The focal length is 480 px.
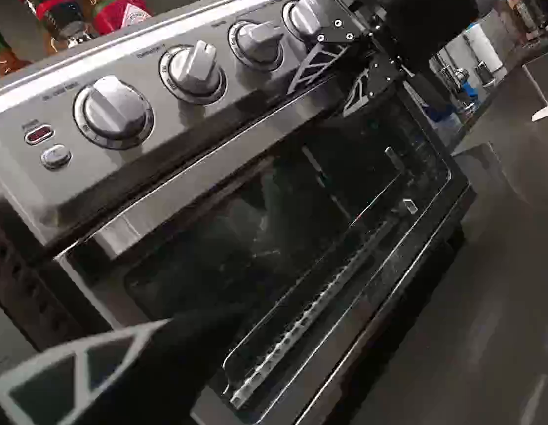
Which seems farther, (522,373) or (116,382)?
(522,373)

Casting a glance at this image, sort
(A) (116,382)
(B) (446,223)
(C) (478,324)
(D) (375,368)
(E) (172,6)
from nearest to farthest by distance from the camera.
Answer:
1. (A) (116,382)
2. (C) (478,324)
3. (D) (375,368)
4. (B) (446,223)
5. (E) (172,6)

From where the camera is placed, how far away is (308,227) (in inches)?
16.61

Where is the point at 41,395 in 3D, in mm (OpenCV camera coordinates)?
(-36, 28, 77)

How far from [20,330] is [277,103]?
0.26 meters

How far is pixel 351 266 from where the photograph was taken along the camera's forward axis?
417 millimetres

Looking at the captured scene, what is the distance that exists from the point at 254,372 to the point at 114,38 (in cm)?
25.8

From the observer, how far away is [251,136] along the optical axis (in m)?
0.39

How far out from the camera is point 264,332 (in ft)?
1.21

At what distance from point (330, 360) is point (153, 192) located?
0.18 m

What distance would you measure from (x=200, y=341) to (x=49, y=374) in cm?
3.0

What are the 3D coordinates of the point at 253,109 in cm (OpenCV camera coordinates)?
(-1.9, -8.4, 40.0)

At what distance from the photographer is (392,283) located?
421mm

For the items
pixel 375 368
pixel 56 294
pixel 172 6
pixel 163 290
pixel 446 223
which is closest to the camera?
pixel 56 294

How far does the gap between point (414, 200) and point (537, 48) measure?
3.737 feet

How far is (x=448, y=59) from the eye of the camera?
117.1cm

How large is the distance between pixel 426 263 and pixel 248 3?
0.32 meters

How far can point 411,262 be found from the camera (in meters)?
0.44

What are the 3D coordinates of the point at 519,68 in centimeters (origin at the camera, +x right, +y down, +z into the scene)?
(67.6, -41.0, 122.2)

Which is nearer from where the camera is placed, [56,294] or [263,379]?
[56,294]

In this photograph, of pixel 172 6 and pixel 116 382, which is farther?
pixel 172 6

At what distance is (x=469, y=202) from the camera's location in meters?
0.51

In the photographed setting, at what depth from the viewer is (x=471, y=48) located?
4.212ft
